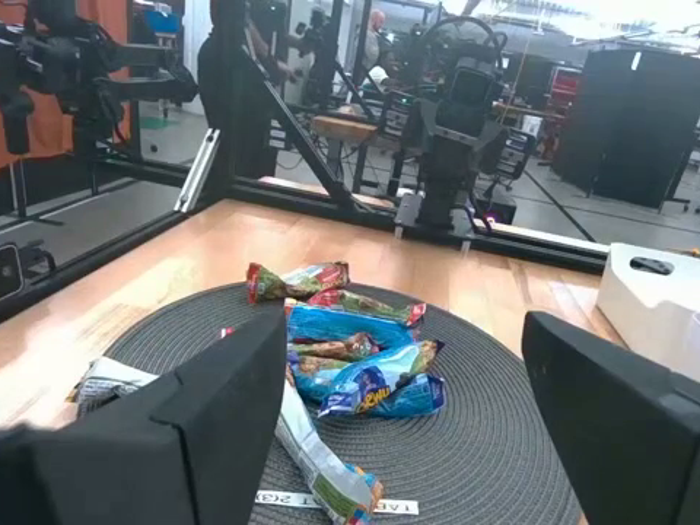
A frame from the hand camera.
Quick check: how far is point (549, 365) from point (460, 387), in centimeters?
32.1
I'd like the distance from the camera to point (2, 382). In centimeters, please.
33.2
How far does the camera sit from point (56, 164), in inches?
103.2
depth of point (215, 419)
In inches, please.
2.7
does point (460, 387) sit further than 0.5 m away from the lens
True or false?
false
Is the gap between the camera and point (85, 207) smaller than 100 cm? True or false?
false
